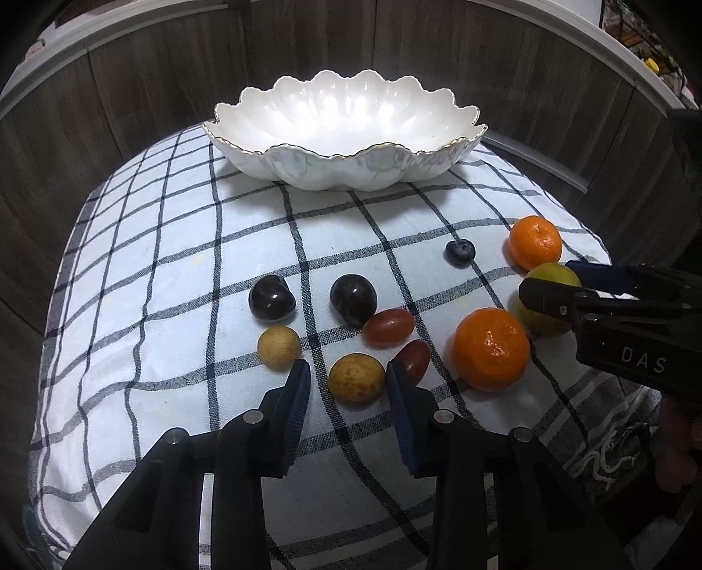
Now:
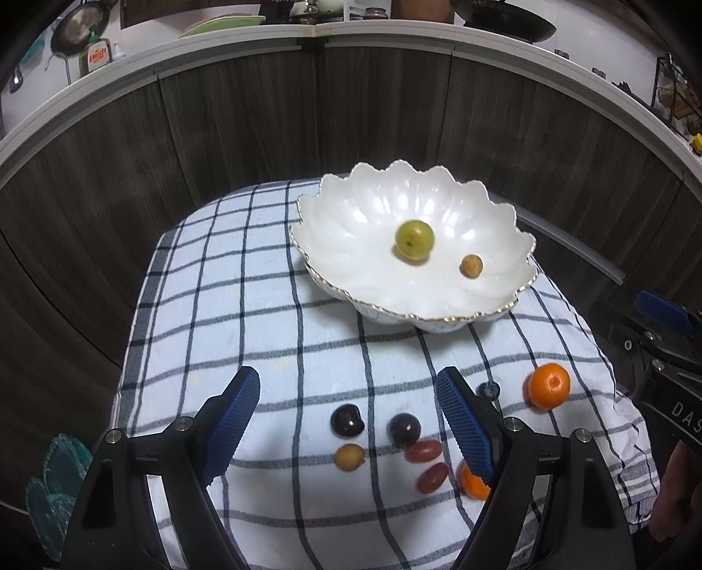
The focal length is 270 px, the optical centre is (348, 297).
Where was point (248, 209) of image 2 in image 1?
[174, 146]
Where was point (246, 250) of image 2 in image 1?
[169, 175]
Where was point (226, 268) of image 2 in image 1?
[148, 194]
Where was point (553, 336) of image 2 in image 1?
[523, 205]
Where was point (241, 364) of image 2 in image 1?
[154, 271]
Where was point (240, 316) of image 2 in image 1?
[157, 227]
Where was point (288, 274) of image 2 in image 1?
[209, 181]
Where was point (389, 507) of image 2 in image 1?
[353, 423]
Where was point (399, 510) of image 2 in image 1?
[370, 425]
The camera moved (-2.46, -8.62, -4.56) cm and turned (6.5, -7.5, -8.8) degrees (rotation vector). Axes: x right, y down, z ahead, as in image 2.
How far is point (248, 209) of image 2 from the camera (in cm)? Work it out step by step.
Same point in image 1: (174, 146)
Lens distortion: too large to triangulate
Estimated depth: about 40.3 cm
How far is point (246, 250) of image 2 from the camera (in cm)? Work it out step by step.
Same point in image 1: (169, 175)
Lens distortion: too large to triangulate
Estimated depth: about 34.2 cm
